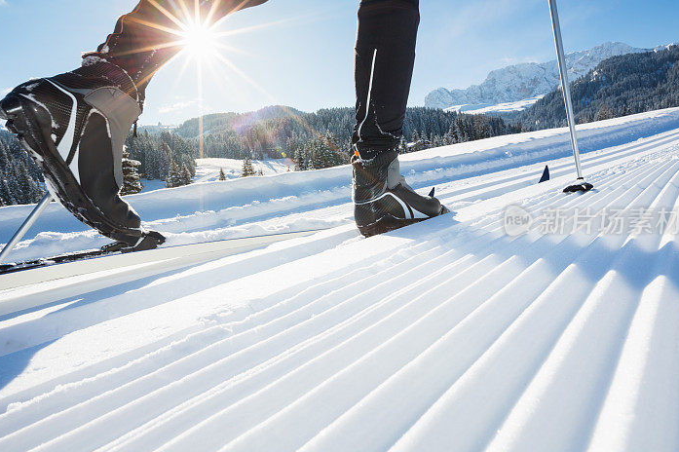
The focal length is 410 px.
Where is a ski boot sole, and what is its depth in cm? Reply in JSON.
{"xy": [59, 170], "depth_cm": 58.0}
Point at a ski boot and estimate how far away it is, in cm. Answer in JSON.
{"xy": [83, 142], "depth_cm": 58.2}
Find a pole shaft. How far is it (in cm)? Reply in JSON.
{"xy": [22, 229], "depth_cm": 59.9}
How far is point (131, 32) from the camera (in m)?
0.586
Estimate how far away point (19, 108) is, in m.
0.575
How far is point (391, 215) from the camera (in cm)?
60.4
